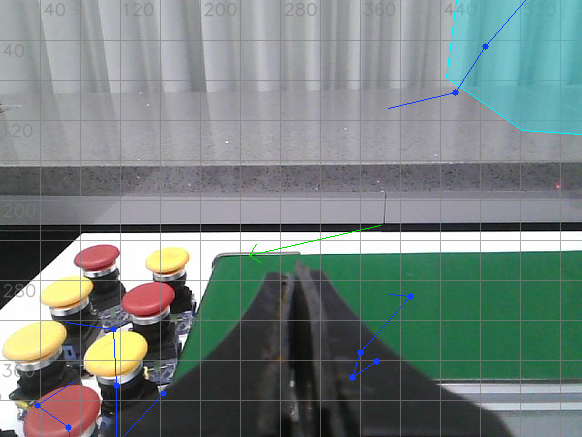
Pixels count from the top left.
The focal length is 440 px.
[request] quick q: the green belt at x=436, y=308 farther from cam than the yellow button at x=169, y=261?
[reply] no
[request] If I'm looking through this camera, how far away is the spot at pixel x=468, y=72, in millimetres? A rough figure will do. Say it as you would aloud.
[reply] one thousand one hundred twenty millimetres
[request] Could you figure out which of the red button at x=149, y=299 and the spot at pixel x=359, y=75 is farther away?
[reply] the spot at pixel x=359, y=75
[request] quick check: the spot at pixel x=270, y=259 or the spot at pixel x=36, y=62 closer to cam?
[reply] the spot at pixel x=270, y=259
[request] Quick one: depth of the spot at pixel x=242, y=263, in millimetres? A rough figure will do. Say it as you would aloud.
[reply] three hundred ninety-two millimetres
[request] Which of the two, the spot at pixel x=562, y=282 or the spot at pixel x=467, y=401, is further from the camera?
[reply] the spot at pixel x=562, y=282
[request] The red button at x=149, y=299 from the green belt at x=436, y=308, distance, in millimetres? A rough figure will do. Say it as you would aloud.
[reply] two hundred twelve millimetres
